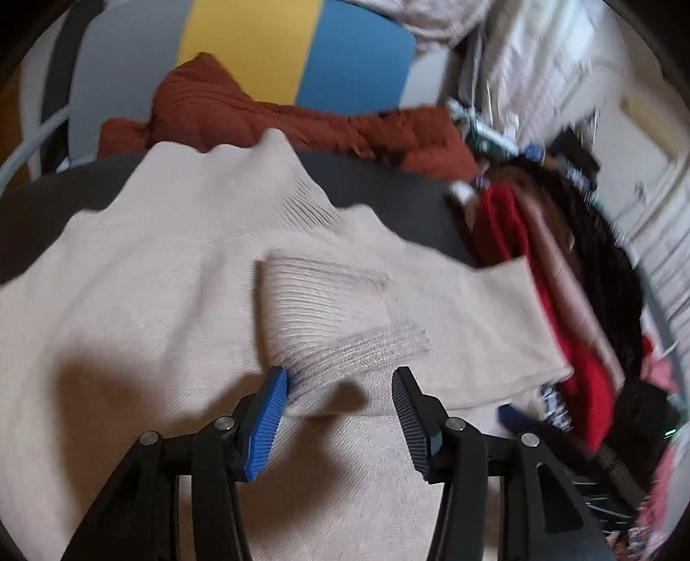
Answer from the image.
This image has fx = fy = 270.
Input: How much extra distance from the camera does pixel x=470, y=202 have compared with the beige knit sweater at x=164, y=268 in mm? No need to be exact. Use a full sentence.
Output: The depth gap between the beige knit sweater at x=164, y=268 and the farther pixel x=470, y=202 is 210 millimeters.
Input: How much extra distance from the camera does the rust-red garment at x=268, y=117 have compared with the ribbed cuff at x=328, y=311 in mm? No need to be exact. Use a full sentence.
Output: The depth gap between the ribbed cuff at x=328, y=311 and the farther rust-red garment at x=268, y=117 is 277 millimeters.
Input: How much extra distance from the camera does the dark table at x=380, y=190 have compared with pixel x=440, y=458 in mm? No need to be exact. Use a full sentence.
Output: The depth gap between pixel x=440, y=458 and the farther dark table at x=380, y=190 is 257 millimeters.
Input: How much extra distance from the camera does pixel x=524, y=393 have compared with pixel x=165, y=365 in mm? No need to be exact. Use a full sentence.
Output: The depth gap between pixel x=165, y=365 and the farther pixel x=524, y=393 is 73 millimeters.
